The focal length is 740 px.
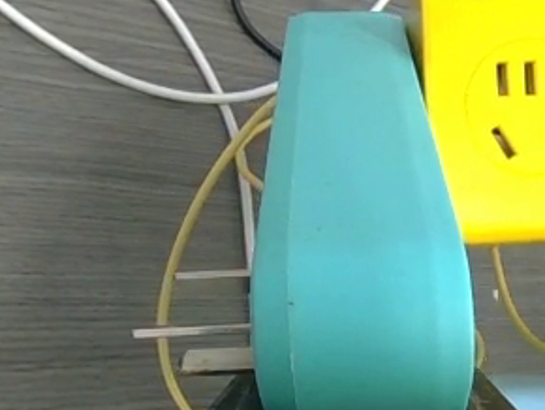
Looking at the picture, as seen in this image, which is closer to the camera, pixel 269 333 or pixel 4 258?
pixel 269 333

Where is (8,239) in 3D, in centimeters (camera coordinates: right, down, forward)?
(-8.4, 1.2, 25.2)

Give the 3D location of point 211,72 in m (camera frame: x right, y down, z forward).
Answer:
(-0.023, -0.051, 0.305)

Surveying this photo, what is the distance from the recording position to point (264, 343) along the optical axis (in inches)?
4.30

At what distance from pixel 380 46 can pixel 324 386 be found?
0.091 m

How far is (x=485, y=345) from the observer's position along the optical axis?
0.342 m

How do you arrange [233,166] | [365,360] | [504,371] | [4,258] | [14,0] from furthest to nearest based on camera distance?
[504,371], [233,166], [14,0], [4,258], [365,360]

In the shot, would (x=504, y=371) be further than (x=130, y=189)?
Yes

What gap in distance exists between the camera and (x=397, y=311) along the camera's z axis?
106mm

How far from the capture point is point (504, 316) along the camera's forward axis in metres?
0.354

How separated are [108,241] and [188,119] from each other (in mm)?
60

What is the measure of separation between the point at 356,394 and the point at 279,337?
1.4cm

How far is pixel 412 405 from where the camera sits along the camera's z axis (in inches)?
4.28

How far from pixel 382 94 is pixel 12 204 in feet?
0.495

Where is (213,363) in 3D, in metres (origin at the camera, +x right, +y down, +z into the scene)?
(-0.016, 0.045, 0.208)

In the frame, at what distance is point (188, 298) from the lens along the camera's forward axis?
0.276 m

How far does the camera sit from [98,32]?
11.38 inches

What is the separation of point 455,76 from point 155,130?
0.150 meters

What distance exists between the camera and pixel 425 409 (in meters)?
0.109

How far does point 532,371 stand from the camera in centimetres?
35.2

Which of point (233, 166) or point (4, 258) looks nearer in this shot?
point (4, 258)

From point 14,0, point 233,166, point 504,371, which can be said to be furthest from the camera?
point 504,371
